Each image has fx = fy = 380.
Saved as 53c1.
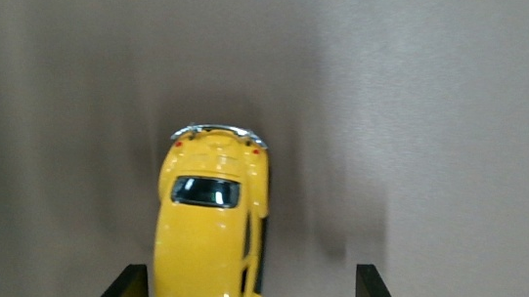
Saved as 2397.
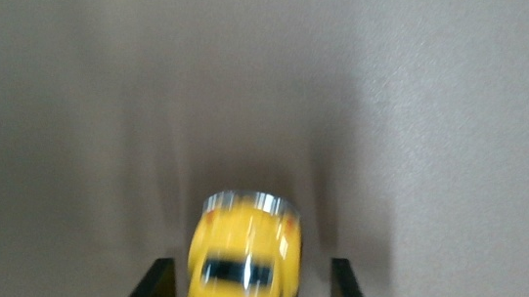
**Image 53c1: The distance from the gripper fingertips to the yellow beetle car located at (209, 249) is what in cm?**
4 cm

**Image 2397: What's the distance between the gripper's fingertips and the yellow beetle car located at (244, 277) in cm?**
4 cm

